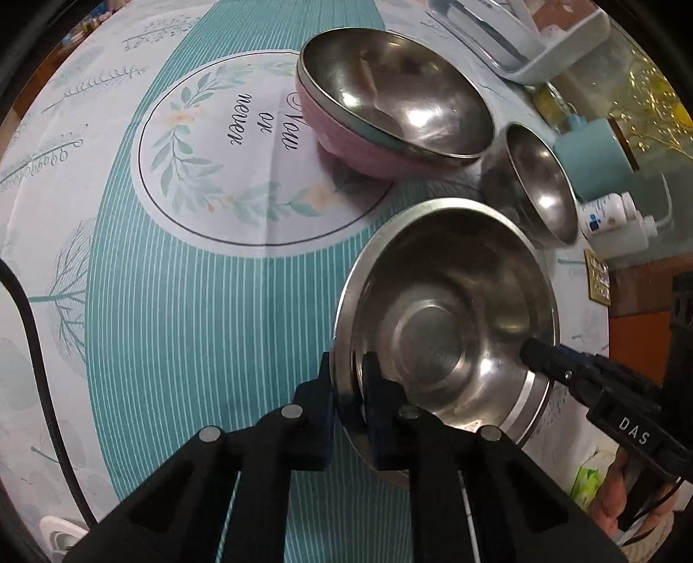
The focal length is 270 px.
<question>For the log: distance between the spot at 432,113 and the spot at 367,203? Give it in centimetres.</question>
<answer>Just about 7.8 cm.</answer>
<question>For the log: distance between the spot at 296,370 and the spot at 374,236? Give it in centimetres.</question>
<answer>Just about 7.8 cm.</answer>
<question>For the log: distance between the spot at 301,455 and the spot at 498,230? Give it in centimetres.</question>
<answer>Just about 14.3 cm.</answer>
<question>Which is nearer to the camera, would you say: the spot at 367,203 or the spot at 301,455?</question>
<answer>Going with the spot at 301,455.</answer>
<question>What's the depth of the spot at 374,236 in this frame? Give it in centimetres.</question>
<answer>Roughly 10.3 cm.</answer>
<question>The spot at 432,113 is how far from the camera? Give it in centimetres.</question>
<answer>That's 13.8 cm.</answer>
